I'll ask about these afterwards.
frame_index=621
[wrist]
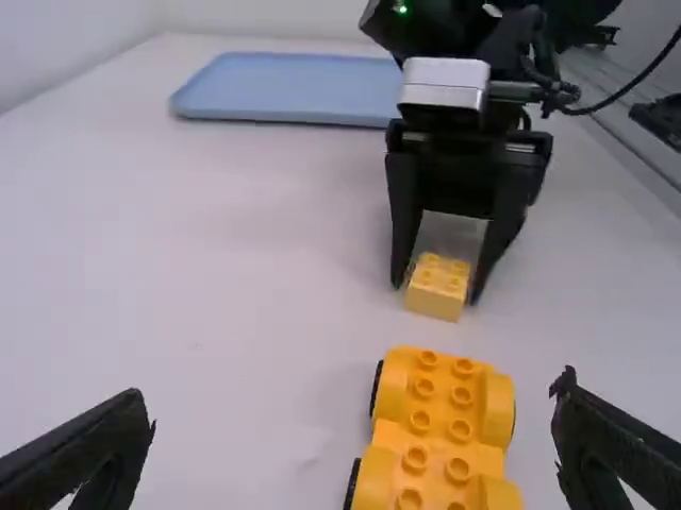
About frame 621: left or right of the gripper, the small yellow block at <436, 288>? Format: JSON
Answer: {"result": "right"}
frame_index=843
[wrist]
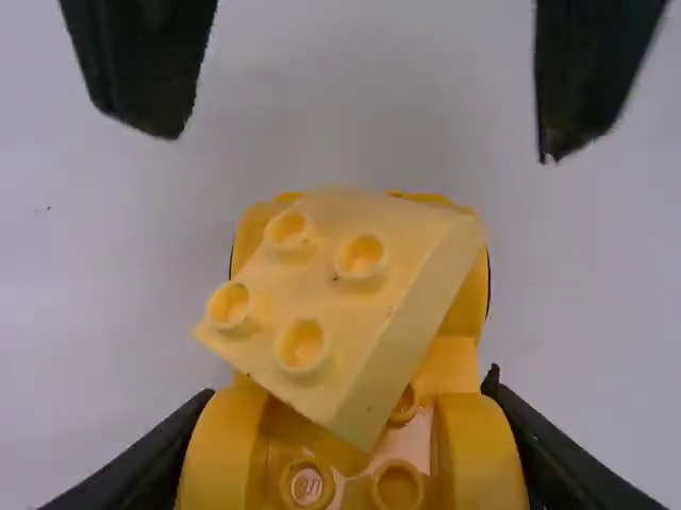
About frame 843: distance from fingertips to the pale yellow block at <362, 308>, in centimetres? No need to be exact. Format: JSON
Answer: {"result_cm": 4}
